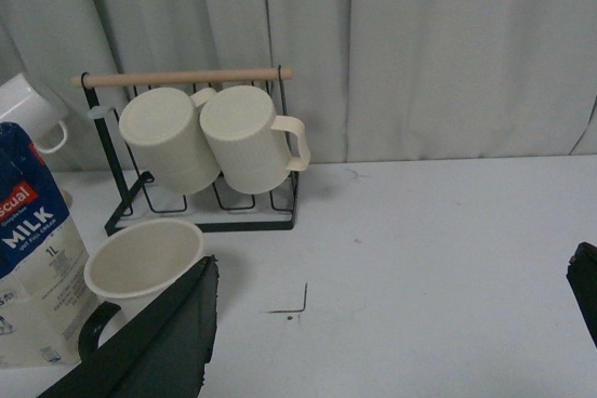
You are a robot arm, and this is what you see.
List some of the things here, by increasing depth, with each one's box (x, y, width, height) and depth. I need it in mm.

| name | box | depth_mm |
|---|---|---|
| white mug | [84, 218, 120, 103] | 391 |
| white mug | [200, 85, 110, 110] | 413 |
| white mug | [119, 88, 102, 107] | 414 |
| black wire dish rack | [74, 66, 224, 170] | 536 |

